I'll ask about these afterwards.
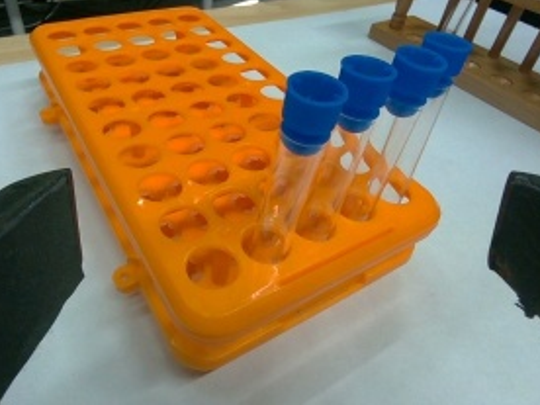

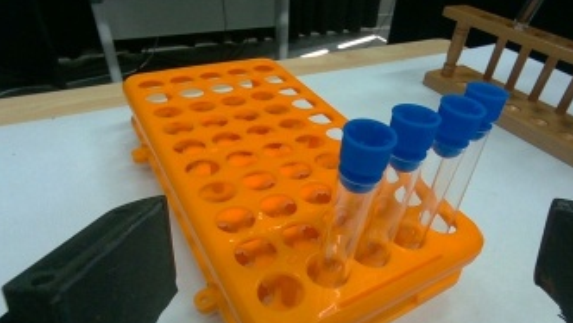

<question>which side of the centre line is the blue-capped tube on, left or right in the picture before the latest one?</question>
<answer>right</answer>
